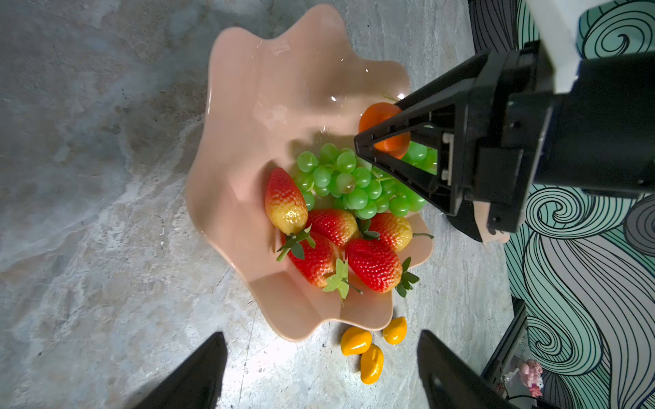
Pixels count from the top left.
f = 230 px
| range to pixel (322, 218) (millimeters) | 219 |
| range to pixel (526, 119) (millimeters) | 94 |
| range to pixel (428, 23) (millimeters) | 387 |
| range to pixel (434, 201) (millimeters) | 152 |
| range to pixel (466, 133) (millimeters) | 113 |
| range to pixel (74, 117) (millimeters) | 148 |
